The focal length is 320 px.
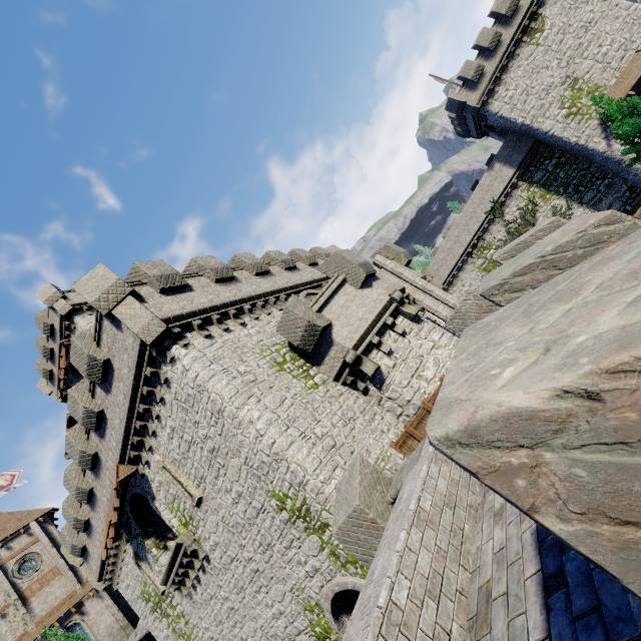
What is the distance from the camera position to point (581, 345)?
0.93m

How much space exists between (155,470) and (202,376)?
633cm

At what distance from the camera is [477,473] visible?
1.00 m

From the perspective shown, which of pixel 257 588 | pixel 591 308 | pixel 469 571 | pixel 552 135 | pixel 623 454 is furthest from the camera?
pixel 552 135

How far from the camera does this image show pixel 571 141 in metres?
29.1

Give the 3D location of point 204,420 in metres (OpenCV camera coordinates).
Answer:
(-4.18, 3.60, 11.58)

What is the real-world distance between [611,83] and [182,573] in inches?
1796

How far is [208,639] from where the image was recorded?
15.6 meters

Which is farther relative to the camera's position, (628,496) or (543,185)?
(543,185)

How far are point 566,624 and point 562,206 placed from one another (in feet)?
132

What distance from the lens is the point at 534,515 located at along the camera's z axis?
0.95 m

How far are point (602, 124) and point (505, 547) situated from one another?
37974 millimetres

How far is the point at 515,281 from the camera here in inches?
134

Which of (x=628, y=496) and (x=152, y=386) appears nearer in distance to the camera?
(x=628, y=496)

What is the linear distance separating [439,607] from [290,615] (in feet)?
36.9

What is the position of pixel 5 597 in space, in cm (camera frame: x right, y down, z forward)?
(-2640, 2321, 2686)

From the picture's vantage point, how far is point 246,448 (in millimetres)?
10828

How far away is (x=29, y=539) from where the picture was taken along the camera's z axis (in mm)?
30234

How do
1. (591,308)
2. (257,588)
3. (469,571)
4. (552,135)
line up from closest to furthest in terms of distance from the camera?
(591,308) < (469,571) < (257,588) < (552,135)

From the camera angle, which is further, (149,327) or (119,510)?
(119,510)

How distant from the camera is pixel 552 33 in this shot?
91.7ft

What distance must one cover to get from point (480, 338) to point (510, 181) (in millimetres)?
40340

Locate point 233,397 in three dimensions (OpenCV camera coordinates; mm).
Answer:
(-2940, 2600, 10875)
